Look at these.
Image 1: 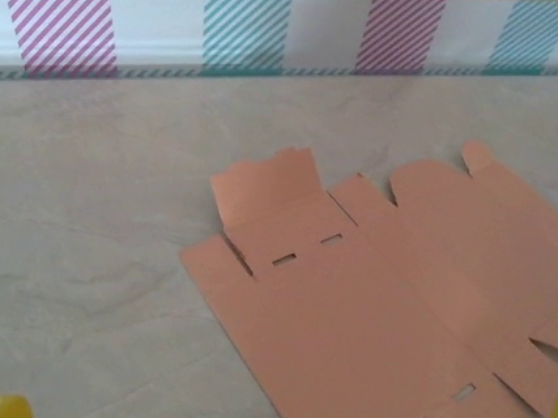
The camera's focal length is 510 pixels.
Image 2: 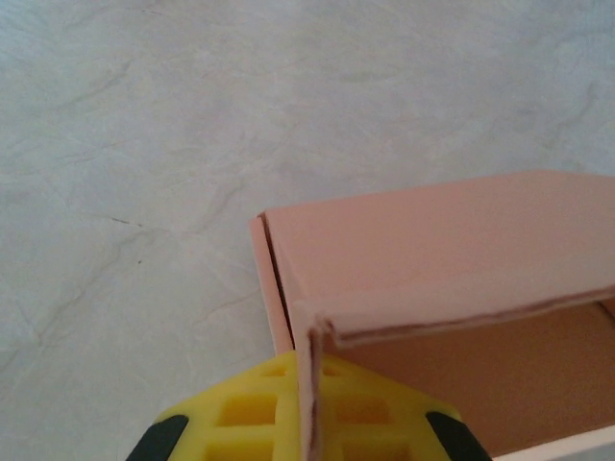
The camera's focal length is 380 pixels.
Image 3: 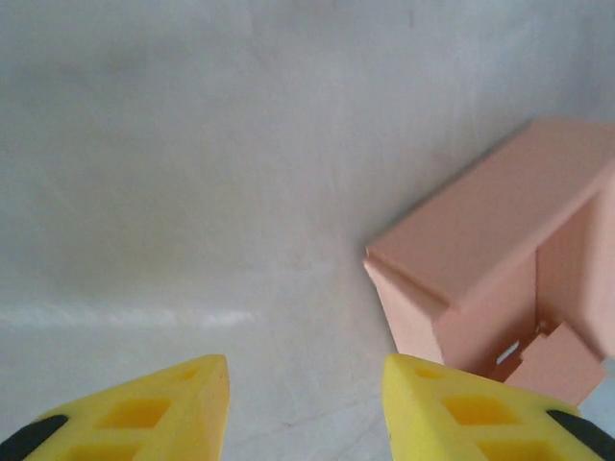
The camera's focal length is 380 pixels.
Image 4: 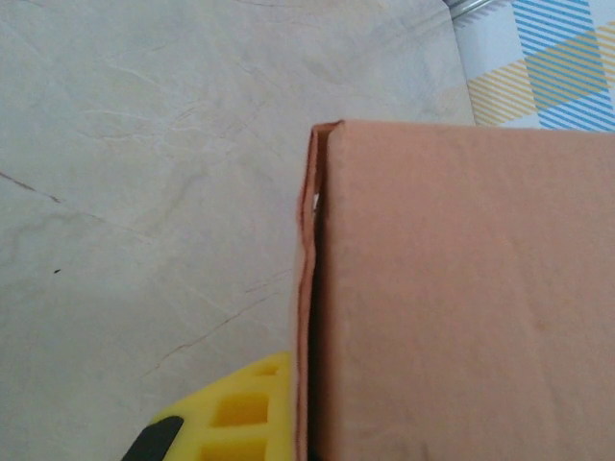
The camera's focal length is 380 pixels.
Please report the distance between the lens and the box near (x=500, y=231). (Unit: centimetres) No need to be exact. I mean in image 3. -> 12
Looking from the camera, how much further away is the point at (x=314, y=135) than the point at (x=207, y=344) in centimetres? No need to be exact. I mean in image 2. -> 7
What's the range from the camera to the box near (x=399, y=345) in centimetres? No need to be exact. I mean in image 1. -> 35
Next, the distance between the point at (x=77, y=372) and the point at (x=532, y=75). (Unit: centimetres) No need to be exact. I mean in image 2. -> 35
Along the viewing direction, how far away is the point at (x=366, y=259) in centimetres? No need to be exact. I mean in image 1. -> 39
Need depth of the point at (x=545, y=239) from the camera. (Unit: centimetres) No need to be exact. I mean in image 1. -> 44
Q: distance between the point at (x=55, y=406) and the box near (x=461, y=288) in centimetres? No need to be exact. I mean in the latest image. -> 12
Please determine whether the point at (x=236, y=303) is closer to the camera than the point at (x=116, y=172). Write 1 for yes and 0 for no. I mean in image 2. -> 1
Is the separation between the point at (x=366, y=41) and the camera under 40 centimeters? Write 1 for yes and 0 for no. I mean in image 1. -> 0
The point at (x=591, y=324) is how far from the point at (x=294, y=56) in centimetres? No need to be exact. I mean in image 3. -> 21
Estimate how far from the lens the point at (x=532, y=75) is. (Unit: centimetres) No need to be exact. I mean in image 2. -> 29
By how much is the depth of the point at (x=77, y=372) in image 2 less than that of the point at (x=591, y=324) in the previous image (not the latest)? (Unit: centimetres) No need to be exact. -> 4
